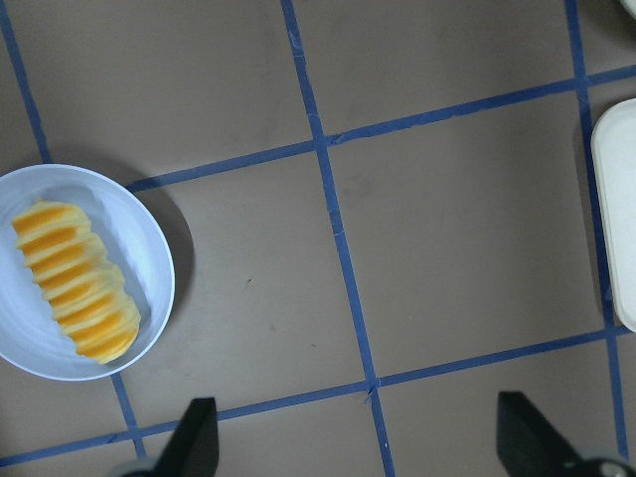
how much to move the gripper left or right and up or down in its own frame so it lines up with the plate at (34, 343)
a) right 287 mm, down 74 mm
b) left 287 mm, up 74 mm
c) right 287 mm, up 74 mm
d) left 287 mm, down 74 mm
d
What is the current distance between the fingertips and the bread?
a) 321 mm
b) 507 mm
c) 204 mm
a
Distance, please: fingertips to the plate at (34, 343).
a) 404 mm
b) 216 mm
a
